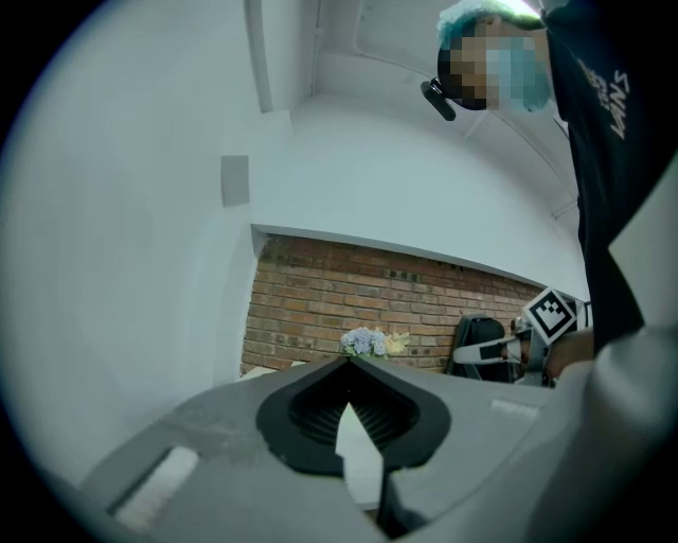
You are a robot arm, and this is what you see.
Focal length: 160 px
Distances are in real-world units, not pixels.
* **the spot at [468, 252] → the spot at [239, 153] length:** 124.5 centimetres
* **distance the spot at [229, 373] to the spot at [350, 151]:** 135.1 centimetres
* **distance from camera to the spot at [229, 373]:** 55.2 centimetres
